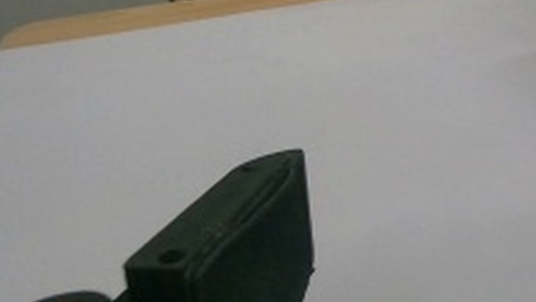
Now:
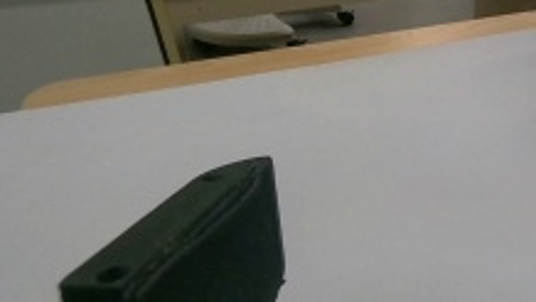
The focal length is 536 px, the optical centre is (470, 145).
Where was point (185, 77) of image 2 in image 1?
[161, 17]
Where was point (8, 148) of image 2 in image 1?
out of view
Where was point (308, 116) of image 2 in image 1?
[280, 59]
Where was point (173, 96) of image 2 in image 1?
[146, 38]
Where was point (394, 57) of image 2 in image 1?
out of view
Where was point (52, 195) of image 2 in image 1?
[18, 137]
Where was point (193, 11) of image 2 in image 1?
out of view
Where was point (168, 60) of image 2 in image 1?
out of view
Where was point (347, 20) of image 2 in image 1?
out of view
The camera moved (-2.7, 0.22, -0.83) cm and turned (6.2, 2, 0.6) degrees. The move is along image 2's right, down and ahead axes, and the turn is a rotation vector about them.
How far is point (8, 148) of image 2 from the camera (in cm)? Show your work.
Same point in image 1: out of view, so can't triangulate
Depth by eye ≈ 30.1 cm
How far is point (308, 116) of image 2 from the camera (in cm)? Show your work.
Same point in image 1: (280, 59)
Lens distortion: small
Without the rotation = (280, 59) rotated by (-6.2, -2, -0.6) degrees = (260, 119)
Parallax in x = 260 - 308 = -48 px
Pixels from centre = 260 - 470 = -210 px
Depth = (focal length * move right - pixels from centre * move ahead) / parallax = (536 * (-2.7) - (-210) * (-0.83)) / (-48) = (-1447.2 - 174.3) / (-48) = -1621.5 / (-48) = 33.8 cm
